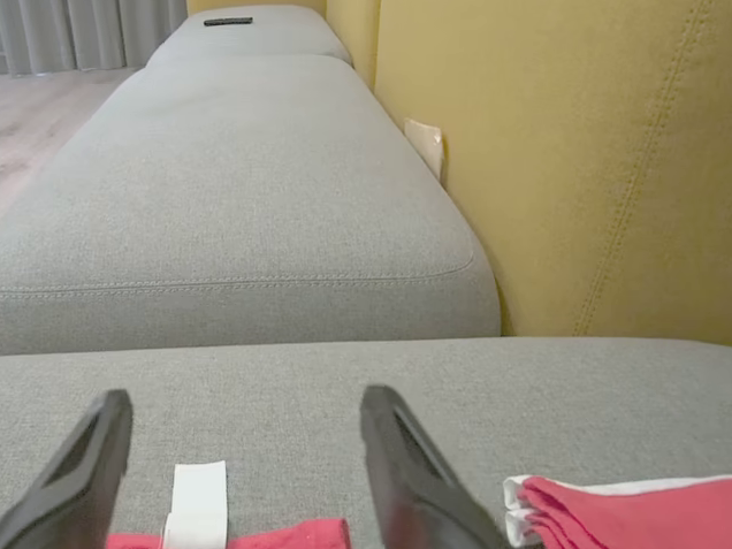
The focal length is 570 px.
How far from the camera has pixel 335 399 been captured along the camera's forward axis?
0.326 metres

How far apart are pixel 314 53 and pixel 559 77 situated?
3.488 feet

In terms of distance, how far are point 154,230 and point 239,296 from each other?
122 millimetres

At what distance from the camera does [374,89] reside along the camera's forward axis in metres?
1.474

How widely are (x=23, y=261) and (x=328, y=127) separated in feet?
1.610

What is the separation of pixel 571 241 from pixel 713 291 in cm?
11.2

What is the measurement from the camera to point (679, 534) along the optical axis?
223 millimetres

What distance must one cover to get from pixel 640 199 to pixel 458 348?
19.3 centimetres

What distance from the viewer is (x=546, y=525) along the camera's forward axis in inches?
8.64

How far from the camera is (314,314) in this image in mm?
537

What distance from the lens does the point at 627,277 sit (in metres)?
0.517

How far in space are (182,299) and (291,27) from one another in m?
1.507

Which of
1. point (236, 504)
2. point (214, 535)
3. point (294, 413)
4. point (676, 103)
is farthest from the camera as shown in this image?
point (676, 103)

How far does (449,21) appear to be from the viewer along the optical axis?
0.896 m

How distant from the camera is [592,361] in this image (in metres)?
0.397

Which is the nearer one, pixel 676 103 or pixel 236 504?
pixel 236 504

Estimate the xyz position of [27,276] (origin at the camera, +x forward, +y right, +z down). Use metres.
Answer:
(0.501, -0.325, -0.003)

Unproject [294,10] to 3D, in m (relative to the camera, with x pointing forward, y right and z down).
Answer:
(2.203, -0.272, -0.955)

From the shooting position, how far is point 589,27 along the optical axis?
519 mm

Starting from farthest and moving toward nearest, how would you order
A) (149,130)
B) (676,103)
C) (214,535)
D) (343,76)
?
1. (343,76)
2. (149,130)
3. (676,103)
4. (214,535)

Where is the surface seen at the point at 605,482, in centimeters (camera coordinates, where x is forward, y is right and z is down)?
(28.8, 11.3, 10.0)

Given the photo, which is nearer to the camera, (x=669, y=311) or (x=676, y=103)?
(x=676, y=103)

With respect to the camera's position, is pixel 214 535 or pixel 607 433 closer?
pixel 214 535
